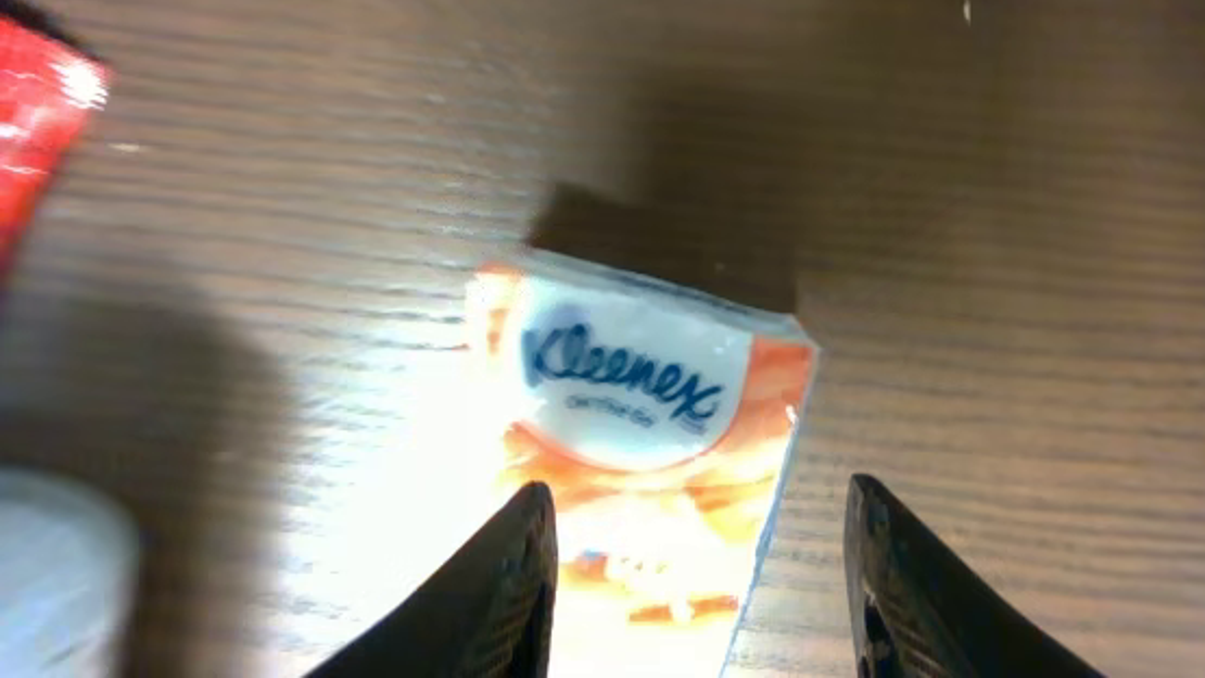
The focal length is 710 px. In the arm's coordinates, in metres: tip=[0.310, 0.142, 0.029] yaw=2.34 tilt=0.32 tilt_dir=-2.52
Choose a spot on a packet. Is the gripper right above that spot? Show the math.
Packet: at (639, 377)
Where the gripper would land: (684, 510)
Gap right in the picture ≈ -0.007 m
Gap up in the picture ≈ 0.020 m
Picture right, in the arm's axes = (cos(yaw), sin(yaw)) = (cos(2.34), sin(2.34)) = (-0.696, 0.718)
Picture up, in the arm's axes = (-sin(yaw), cos(yaw)) = (-0.718, -0.696)
Move = gap right × picture right + gap up × picture up = -0.007 × (-0.696, 0.718) + 0.020 × (-0.718, -0.696) = (-0.009, -0.019) m
Target = tip + move = (0.310, 0.142) + (-0.009, -0.019) = (0.301, 0.123) m
Length of the move = √((-0.009)² + (-0.019)²) = 0.021 m
Lined up (within 0.02 m)? 0.021 ≥ 0.02, so no
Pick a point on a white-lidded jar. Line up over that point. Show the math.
White-lidded jar: at (70, 540)
Where the gripper would land: (684, 510)
Gap right in the picture ≈ -0.106 m
Gap up in the picture ≈ -0.013 m
Picture right, in the arm's axes = (cos(yaw), sin(yaw)) = (cos(2.34), sin(2.34)) = (-0.696, 0.718)
Picture up, in the arm's axes = (-sin(yaw), cos(yaw)) = (-0.718, -0.696)
Move = gap right × picture right + gap up × picture up = -0.106 × (-0.696, 0.718) + (-0.013) × (-0.718, -0.696) = (0.083, -0.067) m
Target = tip + move = (0.310, 0.142) + (0.083, -0.067) = (0.393, 0.075) m
Length of the move = √(0.083² + (-0.067)²) = 0.107 m
Lined up before the move (within 0.02 m)? 0.107 ≥ 0.02, so no
